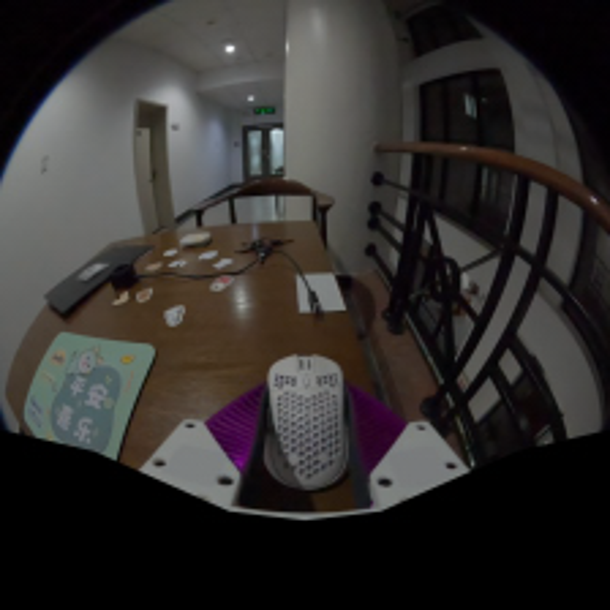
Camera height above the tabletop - 18.5 cm
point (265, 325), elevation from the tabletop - 0.0 cm
